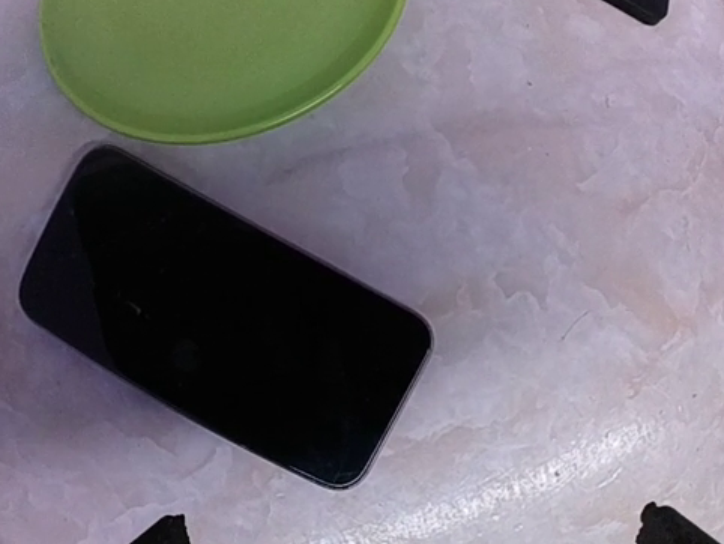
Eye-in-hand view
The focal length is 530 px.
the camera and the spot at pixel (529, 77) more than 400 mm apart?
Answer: no
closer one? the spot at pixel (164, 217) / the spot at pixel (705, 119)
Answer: the spot at pixel (164, 217)
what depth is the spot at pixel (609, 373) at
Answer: 197 mm
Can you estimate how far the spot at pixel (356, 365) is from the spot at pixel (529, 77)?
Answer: 136 mm
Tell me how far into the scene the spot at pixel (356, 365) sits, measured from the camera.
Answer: 182 mm
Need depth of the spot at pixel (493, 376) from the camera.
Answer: 193 mm
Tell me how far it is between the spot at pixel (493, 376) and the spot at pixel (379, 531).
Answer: 74 mm
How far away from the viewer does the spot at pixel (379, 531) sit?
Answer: 185 mm
